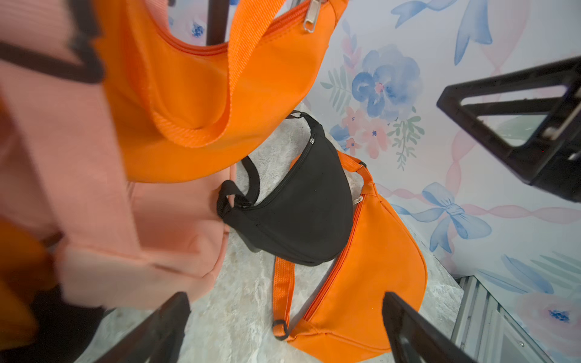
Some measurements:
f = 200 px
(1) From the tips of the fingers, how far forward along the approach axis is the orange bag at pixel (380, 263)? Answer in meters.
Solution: 0.210
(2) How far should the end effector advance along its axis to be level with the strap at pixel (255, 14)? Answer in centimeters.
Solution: 9.5
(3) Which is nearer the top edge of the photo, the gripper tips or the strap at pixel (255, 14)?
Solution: the strap at pixel (255, 14)
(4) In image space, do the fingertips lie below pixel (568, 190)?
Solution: yes
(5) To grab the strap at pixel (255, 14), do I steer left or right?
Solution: left
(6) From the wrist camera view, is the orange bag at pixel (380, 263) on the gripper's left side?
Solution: no
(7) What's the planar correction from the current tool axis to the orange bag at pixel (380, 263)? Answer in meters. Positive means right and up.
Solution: (0.173, -0.202)
